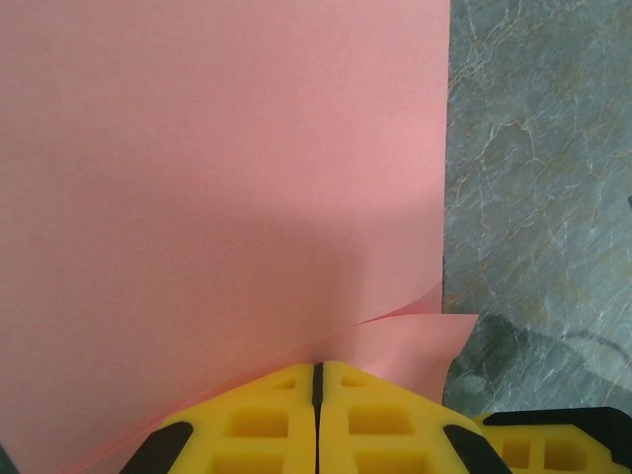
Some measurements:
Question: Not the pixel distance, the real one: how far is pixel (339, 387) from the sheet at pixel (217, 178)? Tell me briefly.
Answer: It's about 46 mm.

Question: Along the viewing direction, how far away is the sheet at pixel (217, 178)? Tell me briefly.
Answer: I'd estimate 67 mm.

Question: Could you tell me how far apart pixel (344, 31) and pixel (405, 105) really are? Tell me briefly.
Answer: Estimated: 22 mm.

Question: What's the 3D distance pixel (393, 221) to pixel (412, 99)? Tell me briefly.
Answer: It's about 28 mm.

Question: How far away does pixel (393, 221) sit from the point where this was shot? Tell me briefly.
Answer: Pixel (393, 221) sits about 93 mm away.

